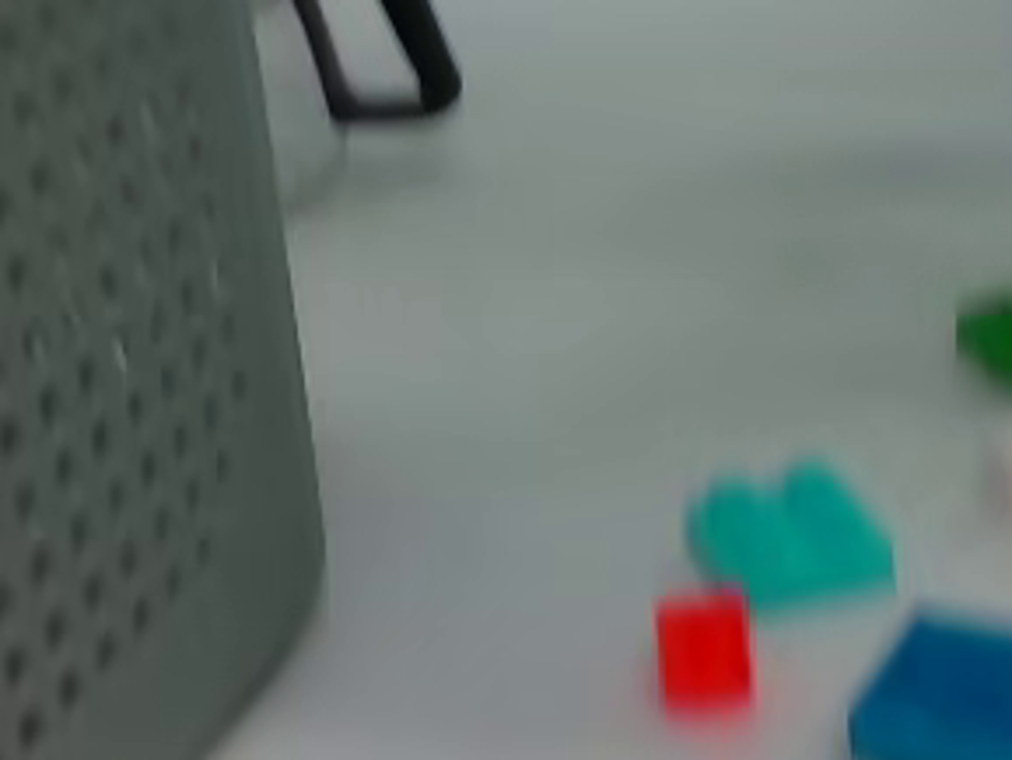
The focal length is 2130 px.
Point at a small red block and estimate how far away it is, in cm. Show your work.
Pixel: (698, 628)
Edge pixels: (699, 597), (708, 706)
Size in the image = √((708 − 699)² + (706 − 597)²) = 109 px
Physical size ≈ 1.8 cm
Depth = focal length × physical size / size in the image = 2130 × 1.8 / 109 = 35.2 cm
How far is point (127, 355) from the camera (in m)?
0.330
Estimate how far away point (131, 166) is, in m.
0.328
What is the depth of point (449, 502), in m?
0.443
